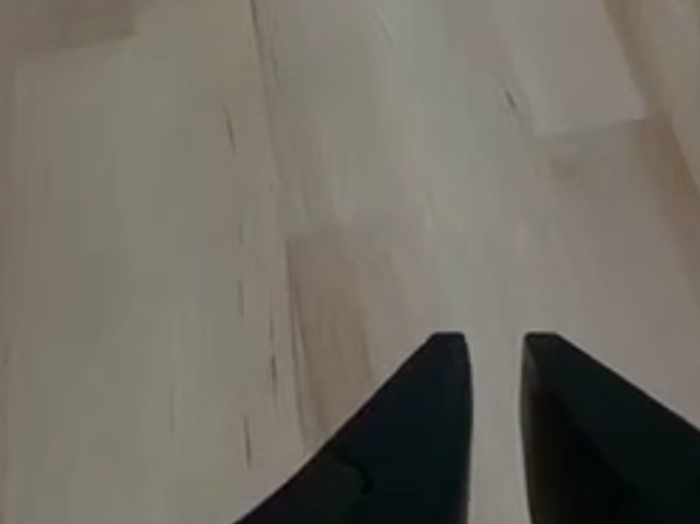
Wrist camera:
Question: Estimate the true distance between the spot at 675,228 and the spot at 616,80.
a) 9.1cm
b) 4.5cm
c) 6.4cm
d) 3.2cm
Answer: c) 6.4cm

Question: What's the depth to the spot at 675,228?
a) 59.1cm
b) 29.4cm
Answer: b) 29.4cm

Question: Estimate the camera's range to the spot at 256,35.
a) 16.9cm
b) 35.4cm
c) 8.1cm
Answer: b) 35.4cm

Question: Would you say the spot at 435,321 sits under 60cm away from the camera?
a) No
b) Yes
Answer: b) Yes

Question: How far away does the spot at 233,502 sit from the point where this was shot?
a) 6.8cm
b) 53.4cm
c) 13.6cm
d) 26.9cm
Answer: d) 26.9cm

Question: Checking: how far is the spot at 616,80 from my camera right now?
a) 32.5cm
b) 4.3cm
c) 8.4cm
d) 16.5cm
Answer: a) 32.5cm

